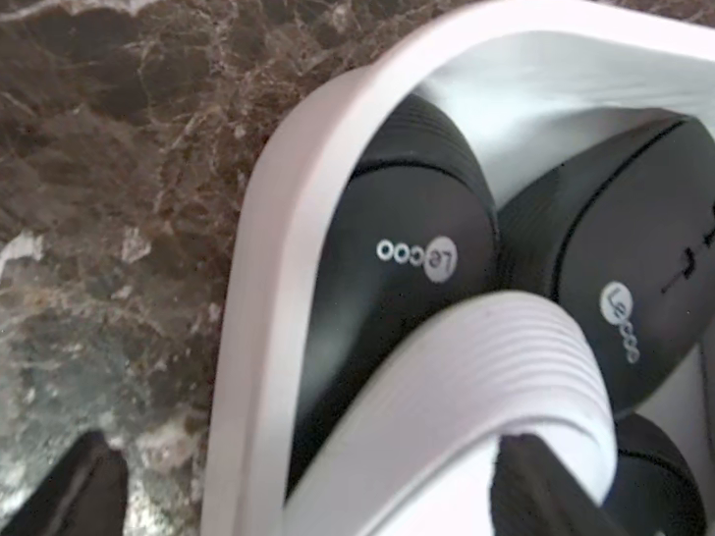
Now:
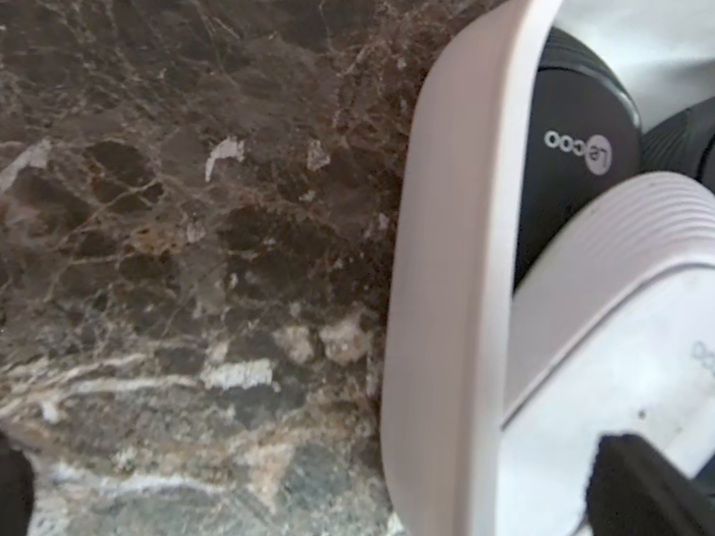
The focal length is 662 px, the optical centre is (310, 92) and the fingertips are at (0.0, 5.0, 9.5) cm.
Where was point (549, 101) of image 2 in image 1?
[381, 208]
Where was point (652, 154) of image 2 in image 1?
[517, 225]
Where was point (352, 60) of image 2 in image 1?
[178, 132]
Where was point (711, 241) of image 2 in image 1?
[542, 390]
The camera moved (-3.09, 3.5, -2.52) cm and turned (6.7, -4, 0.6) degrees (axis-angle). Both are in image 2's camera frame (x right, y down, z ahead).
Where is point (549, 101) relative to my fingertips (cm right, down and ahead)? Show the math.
In image 1: (381, 208)
Lens distortion: small
Without the rotation = (381, 208) rotated by (-6.7, 4, -0.6) degrees = (433, 290)
Shift in y = 290 - 101 = 189 px
Pixels from centre = 290 - 92 = 198 px
Depth = (focal length * move down - pixels from centre * move ahead) / shift = (662 * 3.5 - 198 * (-2.52)) / 189 = (2317 - (-498.96)) / 189 = 2815.96 / 189 = 14.9 cm
Right of the camera = (x - centre x) * depth / focal length = (549 - 310) * 14.9 / 662 = 5.4 cm
Down from the camera = (y - centre y) * depth / focal length = (101 - 92) * 14.9 / 662 = 0.2 cm
Offset = (right, down, depth) - fingertips = (5.4, 0.2, 14.9) - (0.0, 5.0, 9.5) = (5.4, -4.8, 5.4) cm
If I closed now, would that point be between the fingertips? no
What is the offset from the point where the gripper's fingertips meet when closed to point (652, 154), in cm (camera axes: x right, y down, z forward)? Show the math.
In image 1: (517, 225)
Lens distortion: small
Without the rotation = (517, 225) rotated by (-6.7, 4, -0.6) degrees = (578, 310)
Shift in y = 310 - 154 = 156 px
Pixels from centre = 310 - 92 = 218 px
Depth = (focal length * move down - pixels from centre * move ahead) / shift = (662 * 3.5 - 218 * (-2.52)) / 156 = (2317 - (-549.36)) / 156 = 2866.36 / 156 = 18.4 cm
Right of the camera = (x - centre x) * depth / focal length = (652 - 310) * 18.4 / 662 = 9.5 cm
Down from the camera = (y - centre y) * depth / focal length = (154 - 92) * 18.4 / 662 = 1.7 cm
Offset = (right, down, depth) - fingertips = (9.5, 1.7, 18.4) - (0.0, 5.0, 9.5) = (9.5, -3.3, 8.9) cm
If I closed now, would that point be between the fingertips? no
